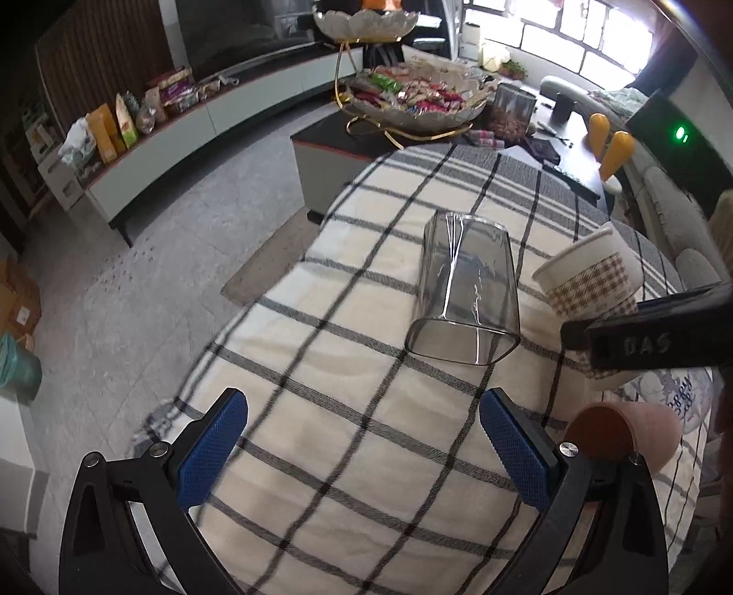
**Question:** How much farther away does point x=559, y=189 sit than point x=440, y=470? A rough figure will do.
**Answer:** 0.14 m

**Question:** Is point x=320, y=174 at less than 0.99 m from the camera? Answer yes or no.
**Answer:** Yes

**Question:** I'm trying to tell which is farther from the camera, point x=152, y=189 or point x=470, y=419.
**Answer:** Point x=152, y=189

